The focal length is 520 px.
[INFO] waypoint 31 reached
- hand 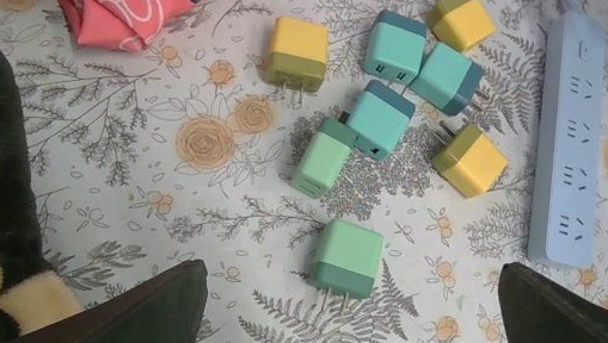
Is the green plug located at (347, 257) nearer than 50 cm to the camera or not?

Yes.

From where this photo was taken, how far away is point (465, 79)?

~39.8 cm.

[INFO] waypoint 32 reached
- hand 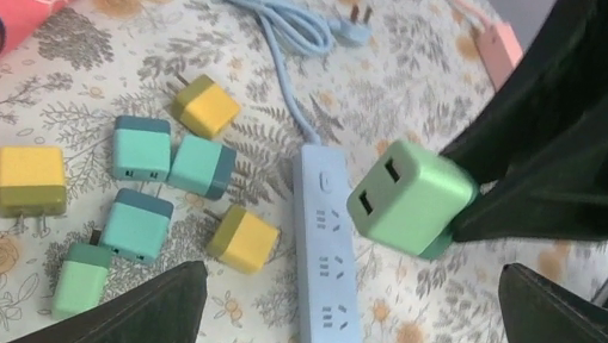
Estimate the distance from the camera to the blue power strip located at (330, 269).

~42.5 cm.

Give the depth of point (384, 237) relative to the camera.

~20.9 cm.

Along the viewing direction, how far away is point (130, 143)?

~41.1 cm.

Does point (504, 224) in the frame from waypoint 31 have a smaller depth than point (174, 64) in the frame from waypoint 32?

Yes.

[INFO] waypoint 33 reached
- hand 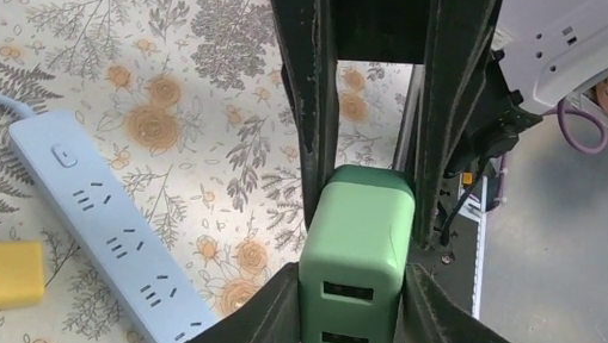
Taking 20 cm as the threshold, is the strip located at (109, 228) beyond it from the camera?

Yes.

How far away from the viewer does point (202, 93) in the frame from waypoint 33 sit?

~50.6 cm.

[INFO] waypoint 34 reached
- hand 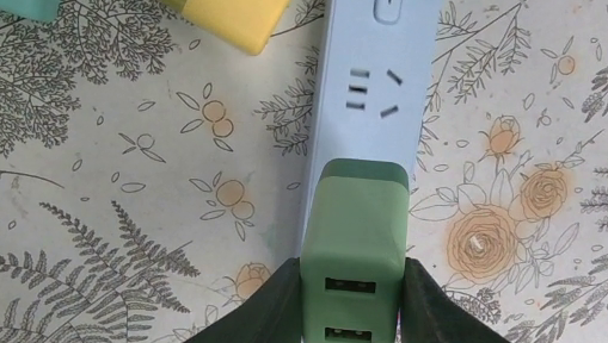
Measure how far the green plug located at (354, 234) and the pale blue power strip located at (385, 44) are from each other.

~10.4 cm.

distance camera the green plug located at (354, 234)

~12.6 cm.

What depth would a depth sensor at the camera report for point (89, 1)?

~21.7 cm.

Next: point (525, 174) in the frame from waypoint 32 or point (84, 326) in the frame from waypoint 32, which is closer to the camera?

Point (84, 326) in the frame from waypoint 32.

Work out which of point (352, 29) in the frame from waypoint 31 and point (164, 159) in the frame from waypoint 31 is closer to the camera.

Point (164, 159) in the frame from waypoint 31.

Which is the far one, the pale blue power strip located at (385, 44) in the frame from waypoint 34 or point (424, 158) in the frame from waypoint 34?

Point (424, 158) in the frame from waypoint 34.

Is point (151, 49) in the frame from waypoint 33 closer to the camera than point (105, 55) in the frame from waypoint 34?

No.

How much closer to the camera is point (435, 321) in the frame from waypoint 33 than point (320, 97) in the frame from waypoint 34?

11.7 cm.

